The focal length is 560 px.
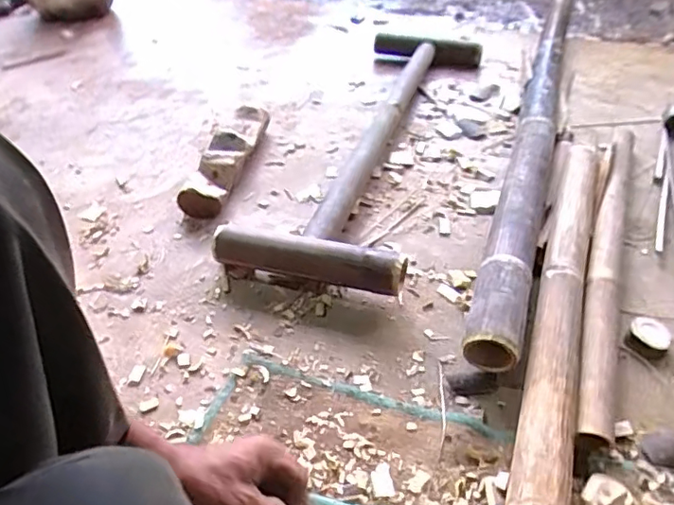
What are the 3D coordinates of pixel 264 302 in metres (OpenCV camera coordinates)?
(-0.095, 0.065, 0.737)

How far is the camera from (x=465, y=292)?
0.741 metres

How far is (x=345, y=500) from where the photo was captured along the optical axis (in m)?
0.544

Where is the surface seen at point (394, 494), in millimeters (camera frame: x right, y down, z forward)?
(56, 235, 546)

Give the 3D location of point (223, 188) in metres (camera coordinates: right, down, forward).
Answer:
(-0.179, -0.101, 0.888)

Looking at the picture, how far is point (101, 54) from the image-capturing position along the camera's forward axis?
1.323m

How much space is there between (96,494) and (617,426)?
54.6cm

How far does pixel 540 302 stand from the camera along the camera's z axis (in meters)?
0.675

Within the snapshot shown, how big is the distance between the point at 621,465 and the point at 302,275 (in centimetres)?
41.2

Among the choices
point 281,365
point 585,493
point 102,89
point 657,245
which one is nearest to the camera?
point 585,493

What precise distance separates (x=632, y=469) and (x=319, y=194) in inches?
22.85

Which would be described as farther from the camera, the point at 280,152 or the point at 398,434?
the point at 280,152

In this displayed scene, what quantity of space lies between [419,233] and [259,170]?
0.310 metres

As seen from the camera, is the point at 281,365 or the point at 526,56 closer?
the point at 281,365

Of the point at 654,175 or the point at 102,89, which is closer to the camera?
the point at 654,175

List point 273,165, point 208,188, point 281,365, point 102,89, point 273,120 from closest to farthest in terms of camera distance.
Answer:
point 281,365 → point 208,188 → point 273,165 → point 273,120 → point 102,89

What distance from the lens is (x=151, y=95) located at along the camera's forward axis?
118.4cm

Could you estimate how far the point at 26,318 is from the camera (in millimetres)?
228

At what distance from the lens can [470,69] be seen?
120.0 centimetres

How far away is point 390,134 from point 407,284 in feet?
1.321

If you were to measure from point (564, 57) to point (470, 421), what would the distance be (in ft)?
3.205

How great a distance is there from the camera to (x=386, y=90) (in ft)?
3.861

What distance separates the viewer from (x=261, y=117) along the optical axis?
39.98 inches
